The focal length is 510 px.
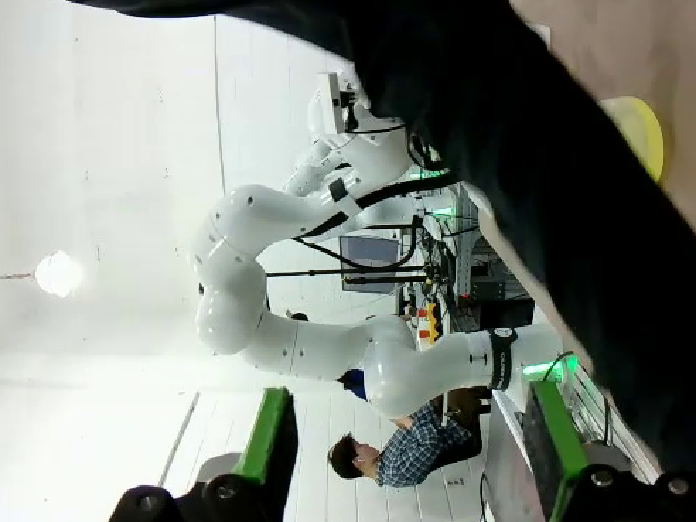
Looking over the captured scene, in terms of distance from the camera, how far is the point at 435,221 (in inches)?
79.96

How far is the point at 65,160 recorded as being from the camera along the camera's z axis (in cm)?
395.9

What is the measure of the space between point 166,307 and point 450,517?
3.199 metres

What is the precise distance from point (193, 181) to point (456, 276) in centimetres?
296.0

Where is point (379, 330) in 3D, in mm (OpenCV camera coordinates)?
(62, 136, 995)

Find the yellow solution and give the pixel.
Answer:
[640,135]

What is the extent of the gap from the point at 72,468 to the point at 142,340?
1.638 m

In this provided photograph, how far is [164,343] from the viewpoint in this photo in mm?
4234

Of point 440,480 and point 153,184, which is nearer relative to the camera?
point 440,480

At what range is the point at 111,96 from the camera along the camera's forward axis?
3.878 m

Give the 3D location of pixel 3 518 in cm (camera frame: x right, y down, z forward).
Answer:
(-201.4, 144.7, 218.9)

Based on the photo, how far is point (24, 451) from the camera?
273.3cm

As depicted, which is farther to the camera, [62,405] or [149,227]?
[149,227]

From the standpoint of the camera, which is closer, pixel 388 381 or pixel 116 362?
pixel 388 381

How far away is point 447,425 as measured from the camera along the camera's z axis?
253.1cm

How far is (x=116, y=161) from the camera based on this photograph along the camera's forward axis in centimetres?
408.1

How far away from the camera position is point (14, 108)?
3.679 meters

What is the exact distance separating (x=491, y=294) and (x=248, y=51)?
3.009 meters
